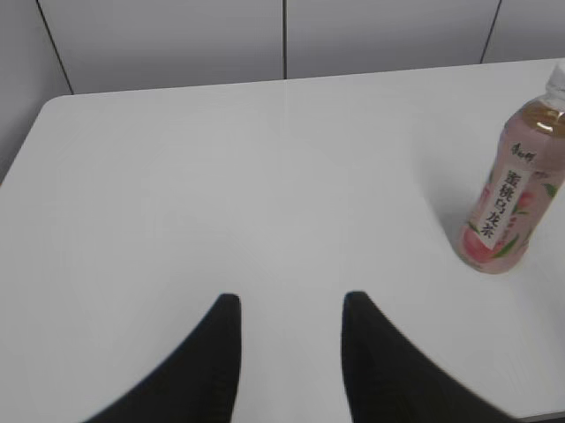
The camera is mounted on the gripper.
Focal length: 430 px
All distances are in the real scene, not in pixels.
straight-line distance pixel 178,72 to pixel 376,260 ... 517 mm.
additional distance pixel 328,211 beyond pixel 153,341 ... 120 mm.
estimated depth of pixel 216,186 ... 541 mm.
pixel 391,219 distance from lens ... 504 mm.
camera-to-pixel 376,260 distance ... 460 mm.
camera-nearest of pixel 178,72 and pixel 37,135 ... Pixel 37,135.
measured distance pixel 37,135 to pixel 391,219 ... 494 mm.
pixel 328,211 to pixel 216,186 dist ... 143 mm.
